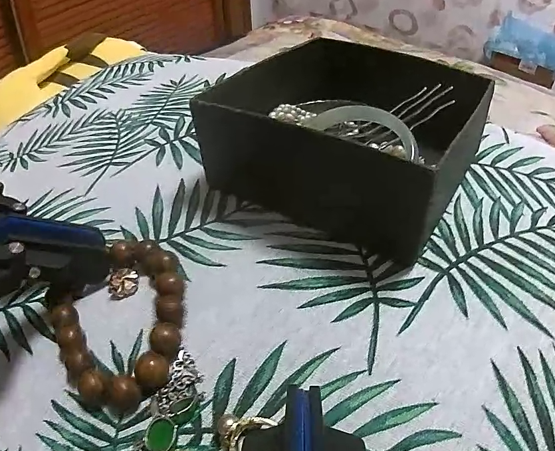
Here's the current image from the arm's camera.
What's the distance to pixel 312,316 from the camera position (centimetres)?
It's roughly 16.6 cm from the lens.
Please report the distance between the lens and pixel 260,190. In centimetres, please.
Looks like 21.1 cm.
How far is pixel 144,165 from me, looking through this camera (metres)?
Around 0.263 m.
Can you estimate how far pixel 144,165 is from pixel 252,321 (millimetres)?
149 mm or so.
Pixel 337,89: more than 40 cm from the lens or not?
no
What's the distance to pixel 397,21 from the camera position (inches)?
About 73.2 in.
